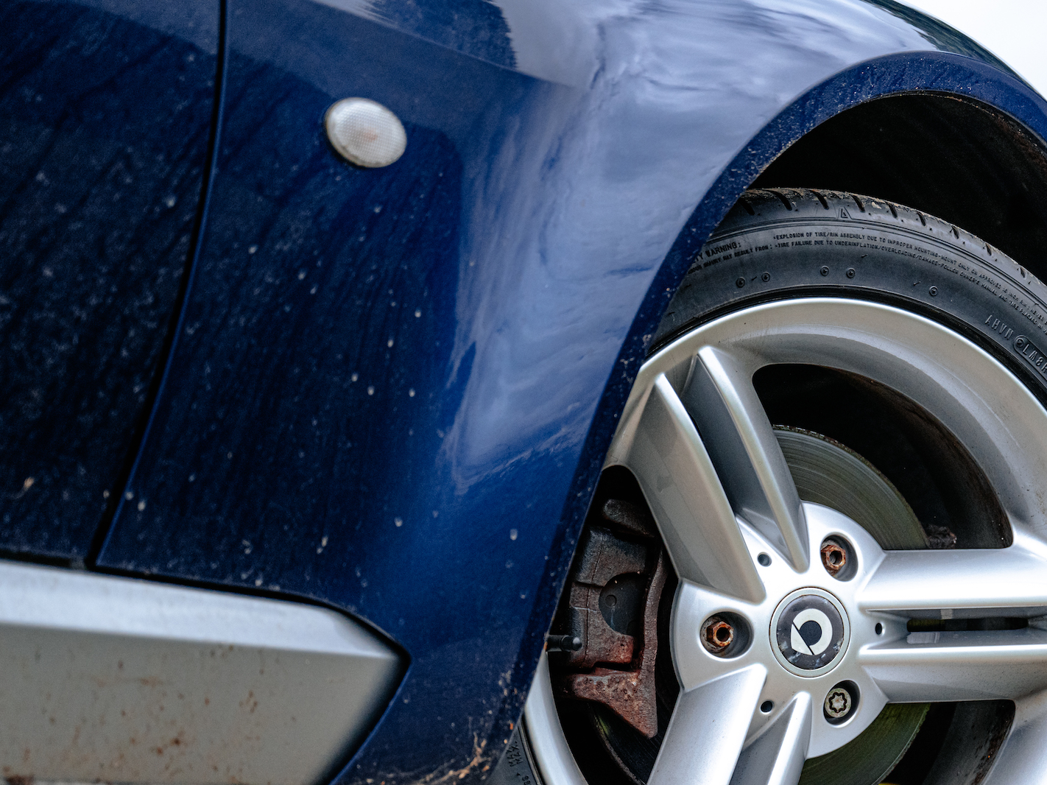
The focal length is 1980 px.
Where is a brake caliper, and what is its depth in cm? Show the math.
Location: (615, 615)
Edge pixels: (613, 710), (618, 501)
Size in pixels = sqrt((618 - 613)^2 + (710 - 501)^2) = 209 px
Physical size: about 14.0 cm
Distance from the camera = focal length * physical size / size in pixels = 1980 * 14.0 / 209 = 132.6 cm
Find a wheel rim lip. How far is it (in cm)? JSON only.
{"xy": [1037, 723], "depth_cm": 138.4}
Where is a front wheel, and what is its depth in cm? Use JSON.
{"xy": [838, 657], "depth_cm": 131.1}
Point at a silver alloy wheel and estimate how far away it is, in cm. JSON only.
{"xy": [878, 654], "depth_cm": 132.0}
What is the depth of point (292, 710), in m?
1.124
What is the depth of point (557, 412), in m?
1.167
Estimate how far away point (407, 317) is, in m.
1.147
